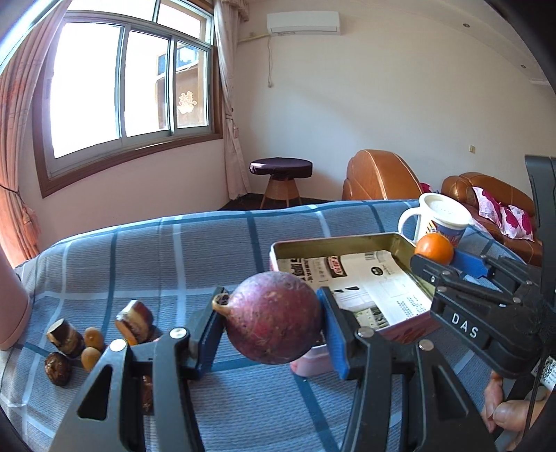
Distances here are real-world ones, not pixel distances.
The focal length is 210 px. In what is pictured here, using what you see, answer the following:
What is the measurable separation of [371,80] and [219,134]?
70.46 inches

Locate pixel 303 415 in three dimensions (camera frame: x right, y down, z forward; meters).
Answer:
(0.025, 0.139, 0.122)

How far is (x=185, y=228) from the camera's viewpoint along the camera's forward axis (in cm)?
27.8

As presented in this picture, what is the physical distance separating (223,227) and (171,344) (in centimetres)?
22.9

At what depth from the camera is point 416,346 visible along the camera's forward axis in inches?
2.42

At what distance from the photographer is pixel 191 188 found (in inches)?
68.42

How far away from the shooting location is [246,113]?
7.068 ft

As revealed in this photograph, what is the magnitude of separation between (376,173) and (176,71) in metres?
1.727

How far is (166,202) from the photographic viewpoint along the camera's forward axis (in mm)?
1454

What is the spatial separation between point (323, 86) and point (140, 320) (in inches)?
98.59

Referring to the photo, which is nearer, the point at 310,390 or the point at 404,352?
the point at 404,352

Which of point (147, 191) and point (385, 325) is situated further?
point (147, 191)

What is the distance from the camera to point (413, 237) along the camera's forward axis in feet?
1.084

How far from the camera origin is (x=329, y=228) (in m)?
0.309

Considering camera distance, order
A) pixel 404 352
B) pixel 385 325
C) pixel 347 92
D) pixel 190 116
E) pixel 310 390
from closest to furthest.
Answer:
pixel 404 352 → pixel 310 390 → pixel 385 325 → pixel 190 116 → pixel 347 92

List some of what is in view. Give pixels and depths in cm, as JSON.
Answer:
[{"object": "metal tin", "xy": [333, 243], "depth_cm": 27.6}, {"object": "orange", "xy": [434, 249], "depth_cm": 14.3}, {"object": "blue checked cloth", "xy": [173, 257], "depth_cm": 26.2}, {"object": "round purple passion fruit", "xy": [274, 316], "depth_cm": 8.7}]

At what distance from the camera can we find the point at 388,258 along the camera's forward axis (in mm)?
298

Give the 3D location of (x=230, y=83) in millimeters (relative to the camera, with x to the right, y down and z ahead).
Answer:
(-430, -1612, 1765)
